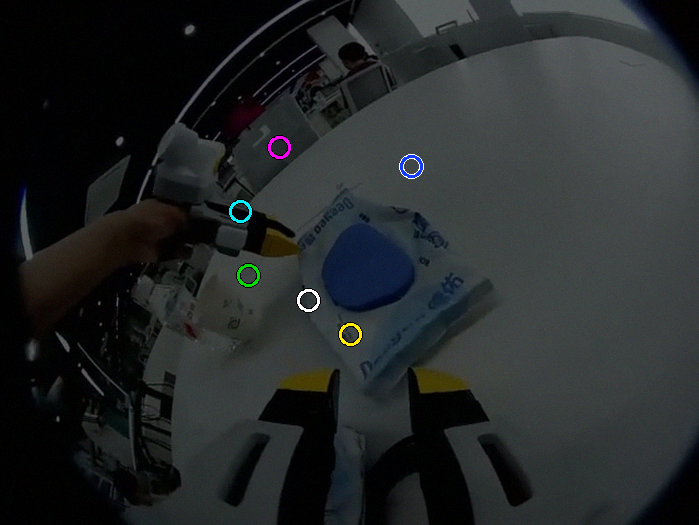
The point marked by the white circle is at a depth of 22.1 centimetres.
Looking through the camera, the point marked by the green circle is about 41.7 centimetres away.
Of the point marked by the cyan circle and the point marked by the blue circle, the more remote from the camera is the point marked by the blue circle.
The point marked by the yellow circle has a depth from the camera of 18.0 centimetres.
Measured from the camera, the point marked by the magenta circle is 91.2 centimetres away.
